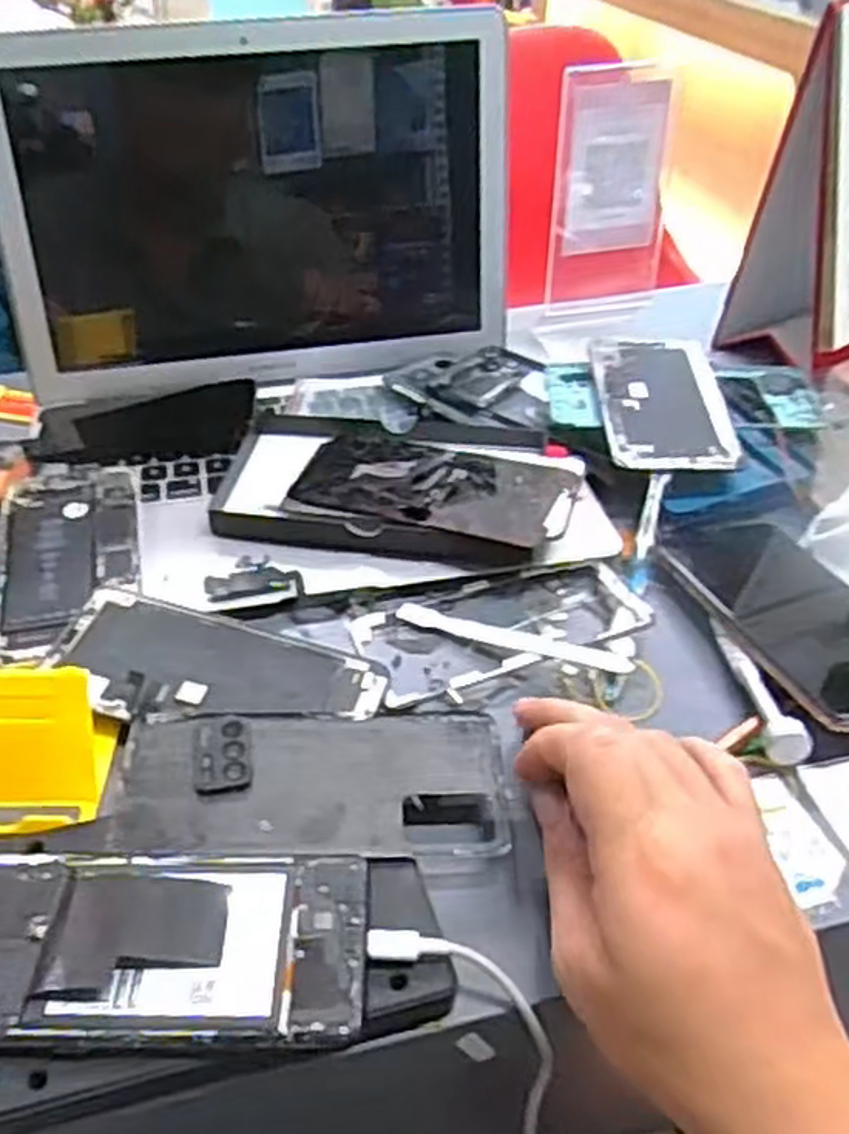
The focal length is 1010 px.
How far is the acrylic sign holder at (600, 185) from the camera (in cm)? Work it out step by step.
Endpoints: (617, 62), (599, 300)
Physical span ≈ 16.8 cm
Span in pixels = √((617 - 599)² + (300 - 62)²) = 239 px
Depth = focal length · physical span / span in pixels = 1010 · 16.8 / 239 = 71.0 cm
